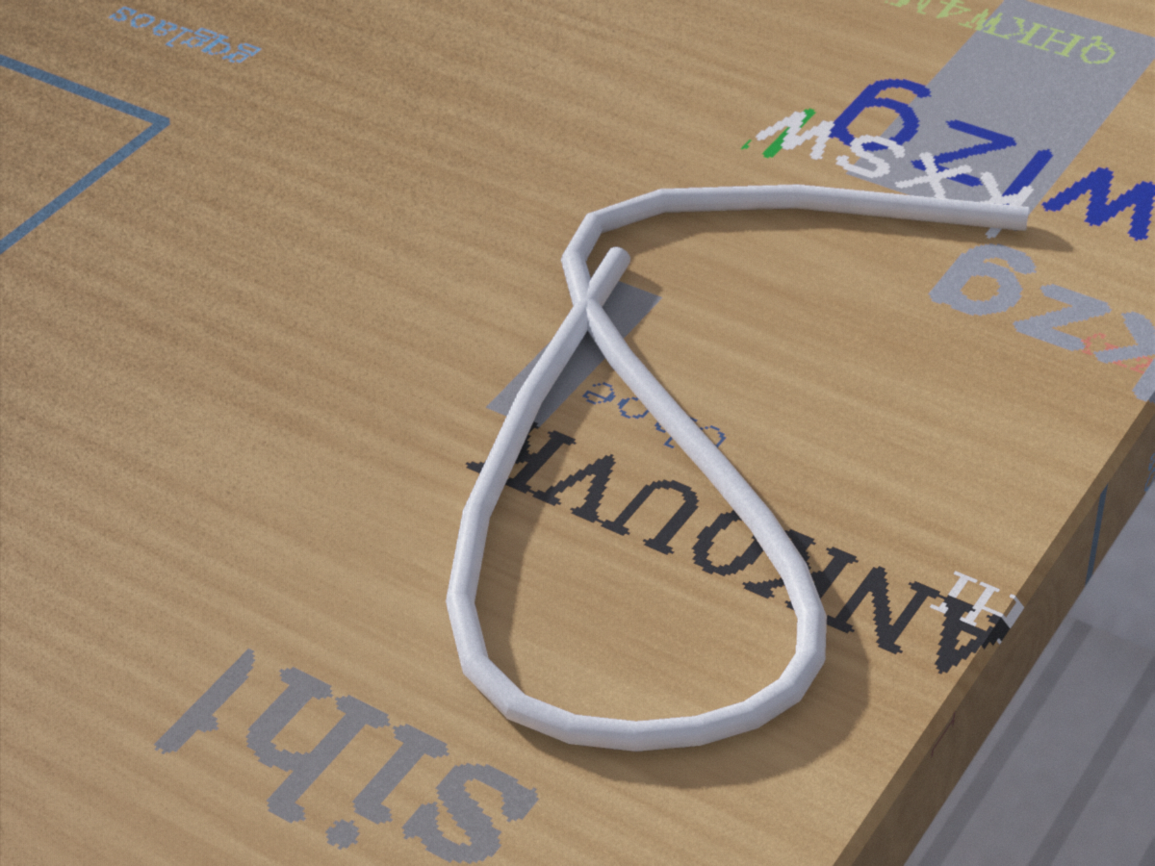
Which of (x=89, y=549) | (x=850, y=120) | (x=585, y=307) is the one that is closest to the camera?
(x=89, y=549)

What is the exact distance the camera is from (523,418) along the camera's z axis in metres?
0.432

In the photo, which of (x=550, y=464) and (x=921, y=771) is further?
(x=550, y=464)

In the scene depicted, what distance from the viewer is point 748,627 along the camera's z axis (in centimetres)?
39.6

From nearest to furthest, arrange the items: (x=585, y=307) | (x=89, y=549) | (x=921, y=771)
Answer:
(x=921, y=771) < (x=89, y=549) < (x=585, y=307)

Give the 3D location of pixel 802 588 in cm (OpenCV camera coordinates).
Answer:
(4.0, 2.8, 39.5)

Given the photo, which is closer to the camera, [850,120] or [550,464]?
[550,464]

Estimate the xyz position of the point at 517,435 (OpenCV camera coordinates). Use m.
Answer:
(-0.012, 0.000, 0.428)

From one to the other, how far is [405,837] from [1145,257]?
208 millimetres

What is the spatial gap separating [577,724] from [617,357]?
0.312 feet

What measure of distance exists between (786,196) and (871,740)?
0.485 feet

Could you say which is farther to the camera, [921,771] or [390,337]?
[390,337]

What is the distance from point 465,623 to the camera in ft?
1.287

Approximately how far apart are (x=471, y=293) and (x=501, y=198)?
3.4cm

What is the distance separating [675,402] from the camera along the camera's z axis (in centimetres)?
43.4

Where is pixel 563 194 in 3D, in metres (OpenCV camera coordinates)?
(-0.003, -0.053, 0.492)

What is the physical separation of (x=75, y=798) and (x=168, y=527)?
0.064m

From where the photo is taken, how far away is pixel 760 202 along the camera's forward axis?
482 mm

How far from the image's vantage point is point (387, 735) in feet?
1.250

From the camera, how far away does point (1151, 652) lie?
4.869ft

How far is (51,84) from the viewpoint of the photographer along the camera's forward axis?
532 millimetres

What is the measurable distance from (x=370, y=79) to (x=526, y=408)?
13.0 centimetres

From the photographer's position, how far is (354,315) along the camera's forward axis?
464 mm
